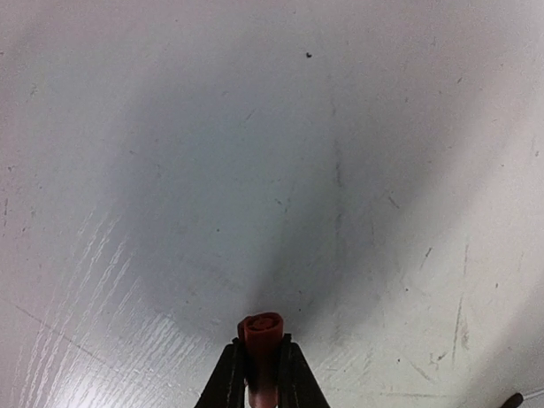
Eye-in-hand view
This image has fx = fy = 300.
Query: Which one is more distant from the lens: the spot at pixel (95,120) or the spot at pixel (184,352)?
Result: The spot at pixel (184,352), it's more distant.
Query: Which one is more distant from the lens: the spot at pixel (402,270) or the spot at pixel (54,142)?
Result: The spot at pixel (402,270), it's more distant.
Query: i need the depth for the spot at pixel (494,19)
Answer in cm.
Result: I'd say 9.0 cm.
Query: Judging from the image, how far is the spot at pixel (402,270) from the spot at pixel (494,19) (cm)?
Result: Roughly 11.8 cm.
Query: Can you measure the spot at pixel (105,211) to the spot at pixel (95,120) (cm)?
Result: 3.0 cm
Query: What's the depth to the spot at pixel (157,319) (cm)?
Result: Somewhere near 9.9 cm.
